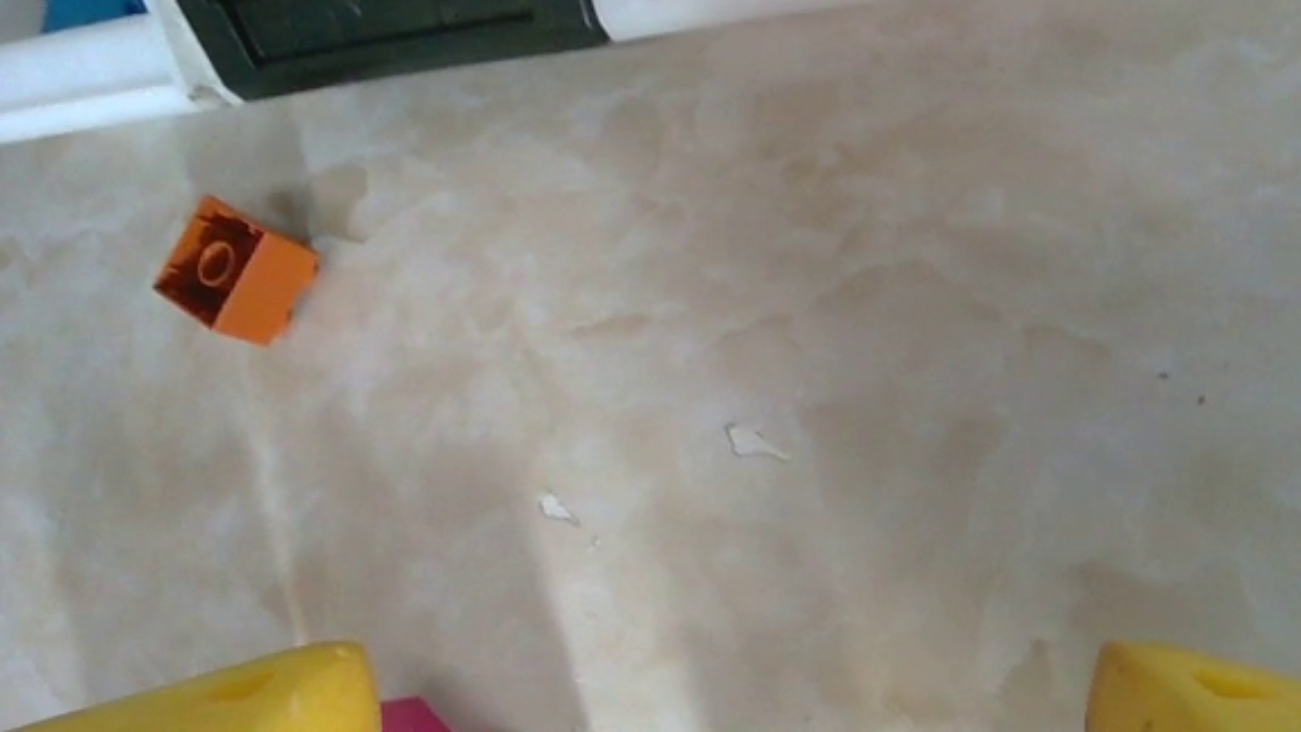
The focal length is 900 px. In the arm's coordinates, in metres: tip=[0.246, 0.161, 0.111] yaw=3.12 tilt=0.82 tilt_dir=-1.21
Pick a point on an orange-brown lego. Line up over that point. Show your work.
Orange-brown lego: pixel (235, 273)
Going straight down, the gripper lands at: (910, 656)
Error right in the image ≈ -0.178 m
Error up in the image ≈ 0.100 m
Image right, in the arm's axes = (cos(yaw), sin(yaw)) = (cos(3.12), sin(3.12)) = (-1.000, 0.022)
Image up, in the arm's axes = (-sin(yaw), cos(yaw)) = (-0.022, -1.000)
Move = error right × image right + error up × image up = -0.178 × (-1.000, 0.022) + 0.100 × (-0.022, -1.000) = (0.176, -0.104) m
Target = tip + move = (0.246, 0.161) + (0.176, -0.104) = (0.422, 0.057) m
Distance to move = √(0.176² + (-0.104)²) = 0.204 m
Lined up before moving (within 0.02 m)? 0.204 ≥ 0.02, so no
